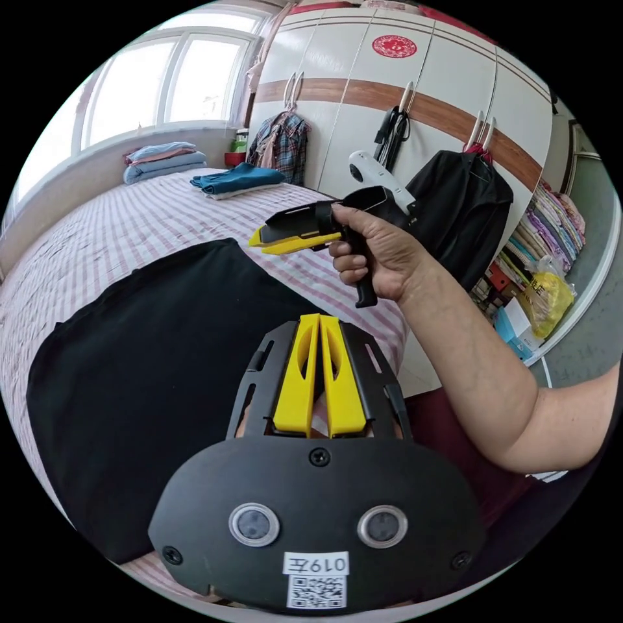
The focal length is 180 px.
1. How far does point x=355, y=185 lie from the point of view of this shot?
About 140.8 centimetres.
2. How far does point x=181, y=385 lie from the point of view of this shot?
About 18.4 centimetres.
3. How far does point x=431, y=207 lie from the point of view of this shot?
About 104.0 centimetres.
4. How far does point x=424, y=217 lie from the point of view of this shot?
About 110.2 centimetres.
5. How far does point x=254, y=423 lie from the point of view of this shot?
About 6.0 centimetres.
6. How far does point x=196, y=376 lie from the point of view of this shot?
About 19.6 centimetres.
